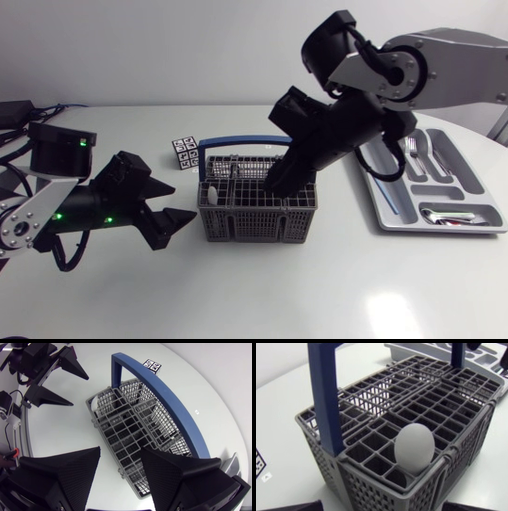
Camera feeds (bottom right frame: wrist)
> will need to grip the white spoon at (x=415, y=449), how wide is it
From the image, the width of the white spoon at (x=415, y=449) is estimated at 0.027 metres.
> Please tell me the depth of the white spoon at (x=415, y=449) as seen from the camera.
In this image, the depth of the white spoon at (x=415, y=449) is roughly 0.133 metres.
